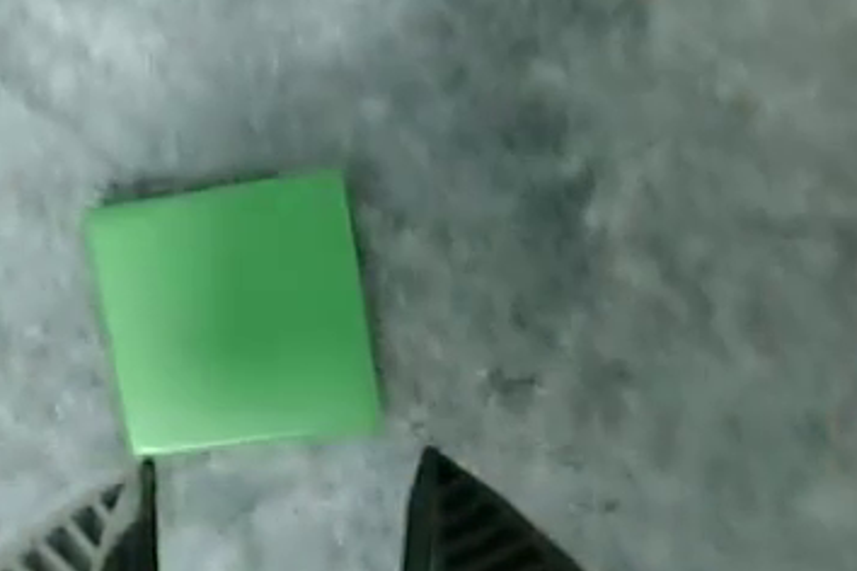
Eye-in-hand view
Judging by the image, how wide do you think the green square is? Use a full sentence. The green square is roughly 0.035 m across.
